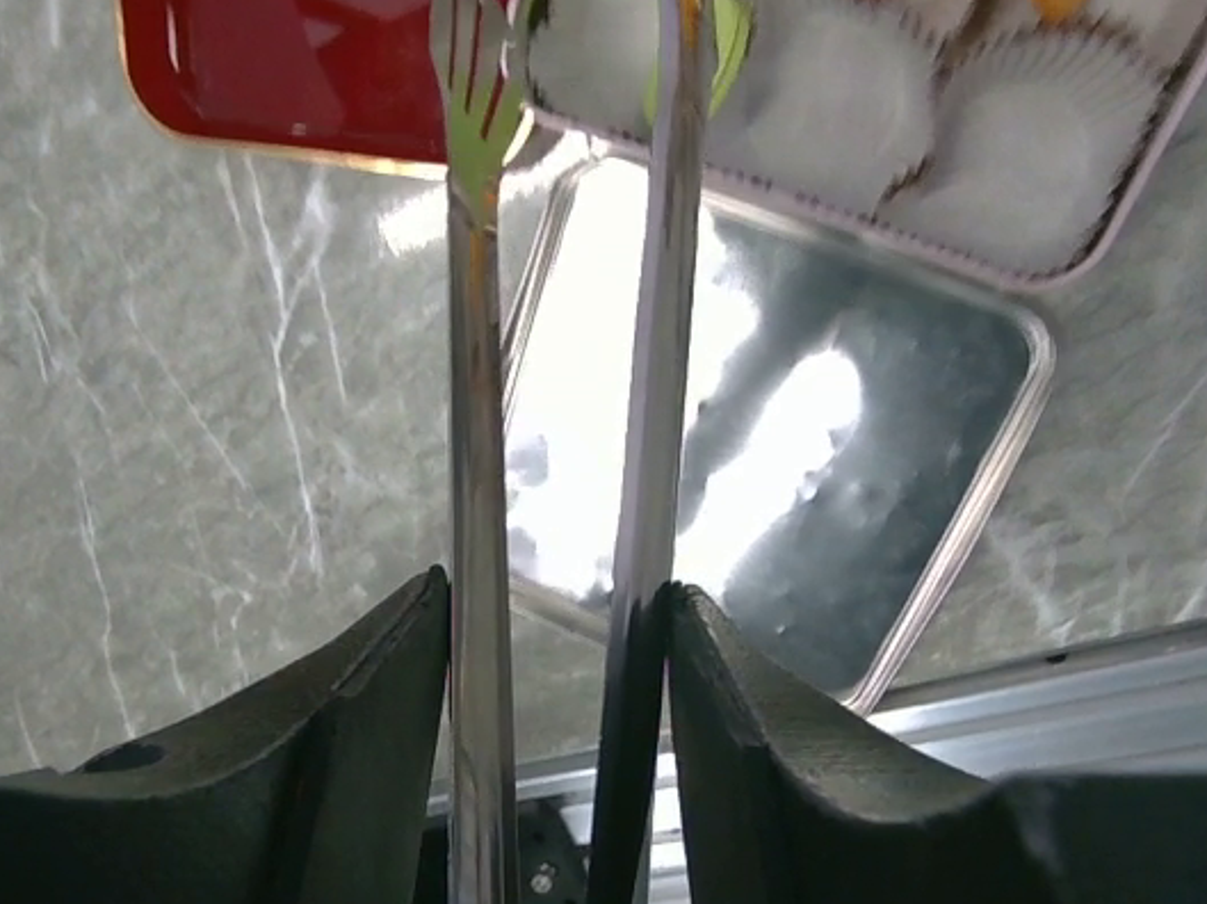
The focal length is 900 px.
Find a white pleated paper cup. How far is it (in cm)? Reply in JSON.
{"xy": [1046, 110], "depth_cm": 26.4}
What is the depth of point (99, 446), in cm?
43.0
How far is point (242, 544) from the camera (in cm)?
42.7
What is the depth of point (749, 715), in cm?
9.0
